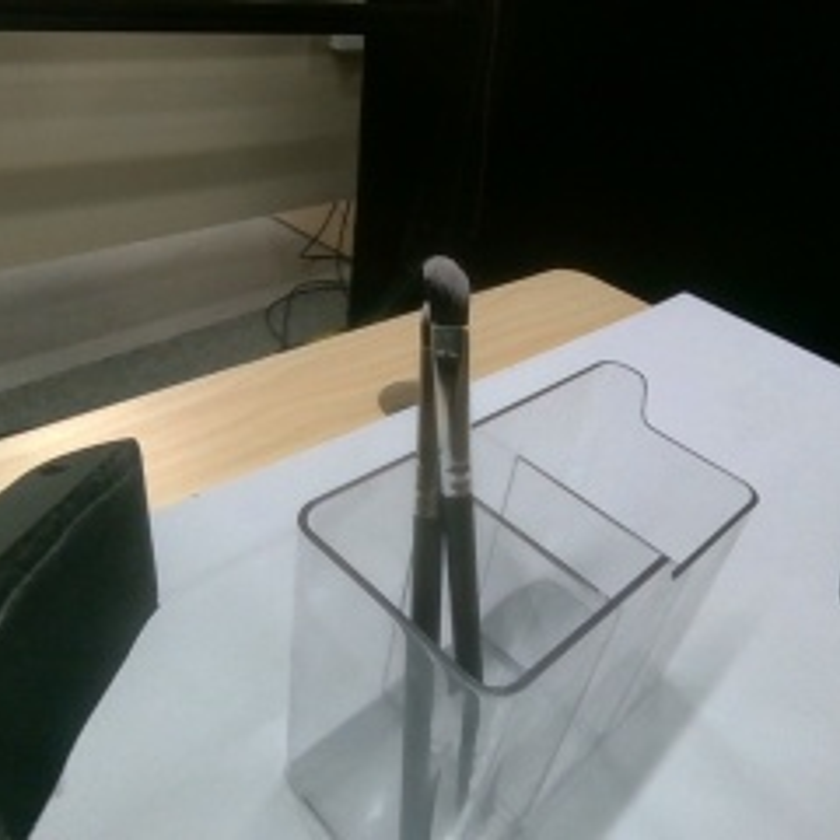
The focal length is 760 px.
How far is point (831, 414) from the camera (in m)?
0.439
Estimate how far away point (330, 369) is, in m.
0.439
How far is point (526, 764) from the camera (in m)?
0.173
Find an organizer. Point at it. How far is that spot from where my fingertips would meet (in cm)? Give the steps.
Where the fingertips would meet: pixel (486, 471), depth ≈ 11.4 cm
Organizer: pixel (432, 750), depth ≈ 15.5 cm
Ahead = object depth - fingertip depth = 15.5 - 11.4 = 4.1 cm
Right of the fingertips ≈ -0.7 cm
Down from the fingertips ≈ 6.0 cm
Straight-line distance = sqrt(ahead^2 + right^2 + down^2) = sqrt(4.1^2 + (-0.7)^2 + 6.0^2) = 7.3 cm
